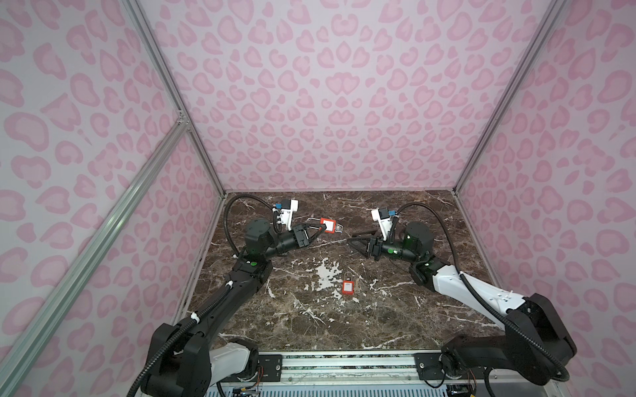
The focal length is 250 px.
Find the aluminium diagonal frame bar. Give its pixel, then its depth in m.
(79, 261), 0.546 m
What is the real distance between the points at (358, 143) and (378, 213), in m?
0.484
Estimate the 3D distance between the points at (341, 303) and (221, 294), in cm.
47.9
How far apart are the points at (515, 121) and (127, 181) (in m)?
1.290
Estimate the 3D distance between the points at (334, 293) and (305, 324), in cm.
14.4
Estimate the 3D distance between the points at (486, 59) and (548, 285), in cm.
76.2
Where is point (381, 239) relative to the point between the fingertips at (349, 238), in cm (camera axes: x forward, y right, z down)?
-7.1, 7.9, -0.5
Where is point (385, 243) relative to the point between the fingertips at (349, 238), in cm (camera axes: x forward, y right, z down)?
-5.8, 9.5, 0.9
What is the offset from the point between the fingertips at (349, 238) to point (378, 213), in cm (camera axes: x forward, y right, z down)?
-5.8, 7.5, -7.5
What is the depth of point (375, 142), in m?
1.068
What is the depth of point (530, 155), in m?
0.838
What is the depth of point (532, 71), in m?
0.815
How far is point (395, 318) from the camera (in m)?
0.845
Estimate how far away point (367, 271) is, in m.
0.953
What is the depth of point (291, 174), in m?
1.198
